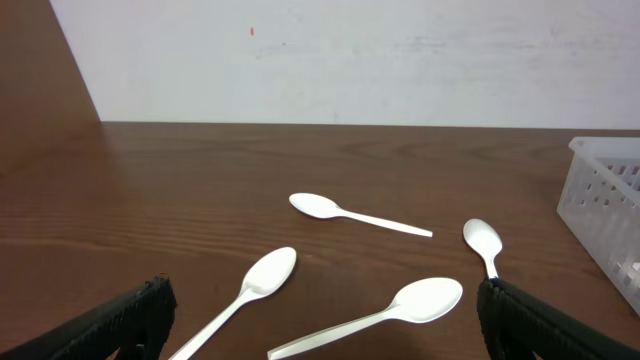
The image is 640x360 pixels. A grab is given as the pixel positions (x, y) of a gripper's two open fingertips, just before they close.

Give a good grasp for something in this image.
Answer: [[308, 231], [334, 193]]

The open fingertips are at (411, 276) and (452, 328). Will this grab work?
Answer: Yes

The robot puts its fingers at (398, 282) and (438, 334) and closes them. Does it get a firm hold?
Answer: Yes

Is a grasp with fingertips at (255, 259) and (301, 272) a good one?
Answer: Yes

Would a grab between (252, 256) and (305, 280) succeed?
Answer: Yes

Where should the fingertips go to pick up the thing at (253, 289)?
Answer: [[235, 263], [306, 292]]

